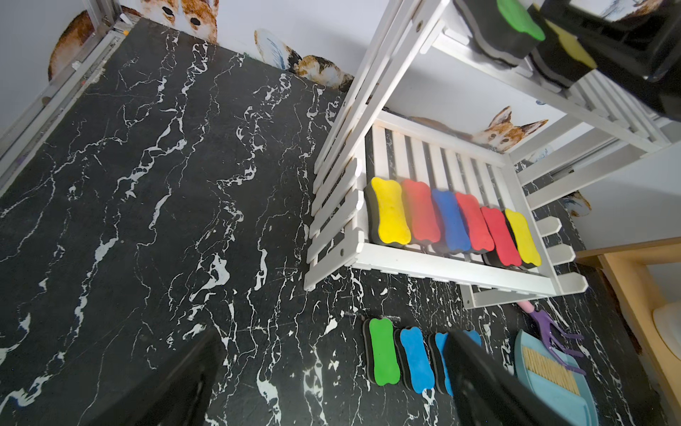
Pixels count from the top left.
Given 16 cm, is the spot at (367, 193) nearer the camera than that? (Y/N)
N

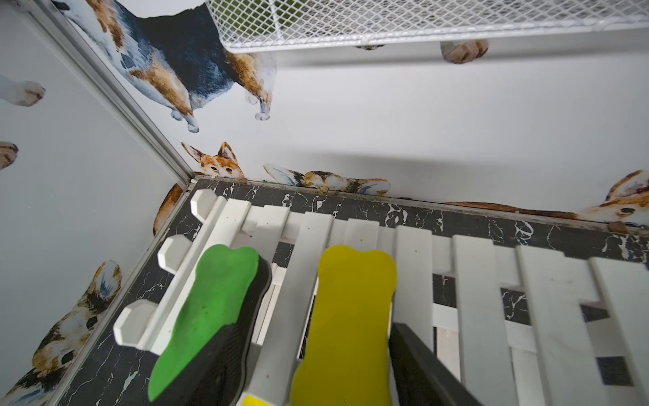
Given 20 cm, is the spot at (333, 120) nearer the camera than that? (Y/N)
N

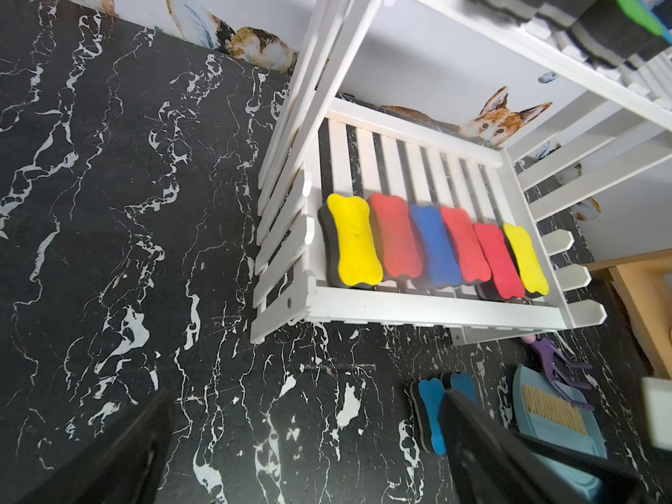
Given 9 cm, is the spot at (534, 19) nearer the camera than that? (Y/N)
N

